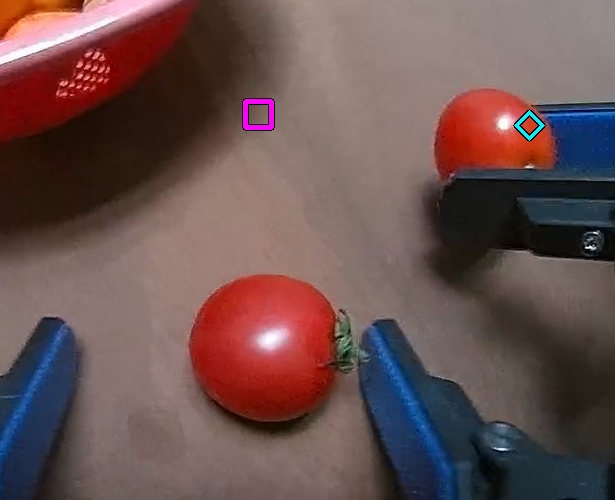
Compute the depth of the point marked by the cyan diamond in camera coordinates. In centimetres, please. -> 14.4 centimeters
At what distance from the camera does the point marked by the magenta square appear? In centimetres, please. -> 19.6 centimeters
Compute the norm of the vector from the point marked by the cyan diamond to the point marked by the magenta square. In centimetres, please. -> 10.0 centimeters
